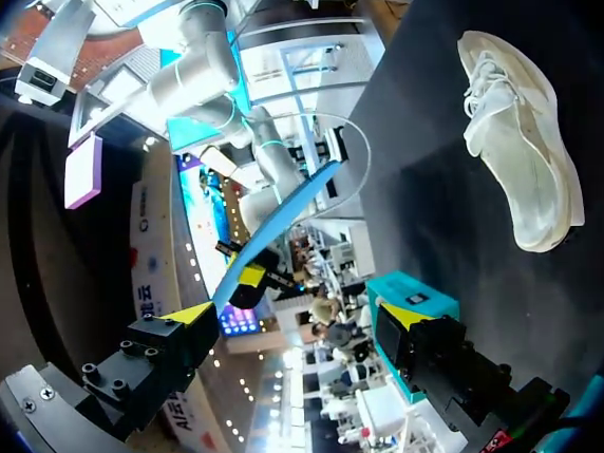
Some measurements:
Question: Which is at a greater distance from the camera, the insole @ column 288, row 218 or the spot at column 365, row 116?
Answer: It's the spot at column 365, row 116.

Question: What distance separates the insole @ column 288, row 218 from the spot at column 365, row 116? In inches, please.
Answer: approx 25.7 inches

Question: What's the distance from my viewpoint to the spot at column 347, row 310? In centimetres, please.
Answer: Depth: 334.7 centimetres.

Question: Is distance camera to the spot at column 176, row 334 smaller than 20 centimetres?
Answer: yes

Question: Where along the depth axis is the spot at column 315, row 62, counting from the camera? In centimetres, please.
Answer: The depth is 270.4 centimetres.

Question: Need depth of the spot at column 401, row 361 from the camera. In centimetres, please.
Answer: Roughly 7.1 centimetres.

